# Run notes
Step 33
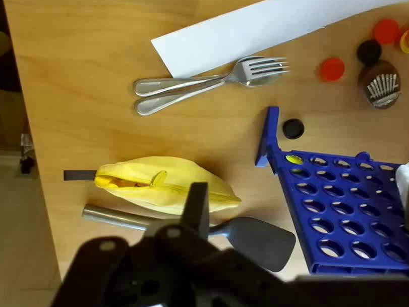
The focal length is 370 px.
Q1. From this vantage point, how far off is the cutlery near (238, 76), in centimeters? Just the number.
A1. 47.6

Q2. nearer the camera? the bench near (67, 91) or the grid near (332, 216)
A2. grid

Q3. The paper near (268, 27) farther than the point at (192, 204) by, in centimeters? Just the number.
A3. 30.4

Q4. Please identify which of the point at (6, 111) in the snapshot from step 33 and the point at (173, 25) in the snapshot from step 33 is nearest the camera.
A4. point at (173, 25) in the snapshot from step 33

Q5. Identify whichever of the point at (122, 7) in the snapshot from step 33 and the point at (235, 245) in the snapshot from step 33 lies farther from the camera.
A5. point at (235, 245) in the snapshot from step 33

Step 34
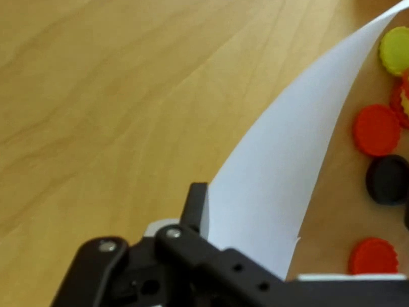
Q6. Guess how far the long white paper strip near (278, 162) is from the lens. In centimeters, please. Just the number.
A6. 20.1

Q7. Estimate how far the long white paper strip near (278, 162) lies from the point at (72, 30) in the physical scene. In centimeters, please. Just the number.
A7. 12.0

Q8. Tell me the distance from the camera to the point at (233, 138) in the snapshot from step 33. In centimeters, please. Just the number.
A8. 54.4

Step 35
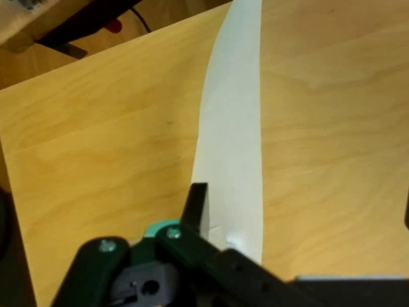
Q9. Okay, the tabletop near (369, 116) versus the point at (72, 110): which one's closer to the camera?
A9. tabletop near (369, 116)

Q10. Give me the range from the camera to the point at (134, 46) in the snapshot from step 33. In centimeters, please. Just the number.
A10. 46.8

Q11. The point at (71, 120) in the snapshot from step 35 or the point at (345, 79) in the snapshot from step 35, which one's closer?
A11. point at (345, 79) in the snapshot from step 35

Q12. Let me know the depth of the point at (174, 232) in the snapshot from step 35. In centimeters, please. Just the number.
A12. 11.7

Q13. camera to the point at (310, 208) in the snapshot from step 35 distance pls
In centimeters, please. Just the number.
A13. 27.7

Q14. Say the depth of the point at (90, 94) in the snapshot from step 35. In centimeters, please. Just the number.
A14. 34.8

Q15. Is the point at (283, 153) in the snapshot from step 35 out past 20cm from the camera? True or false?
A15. True

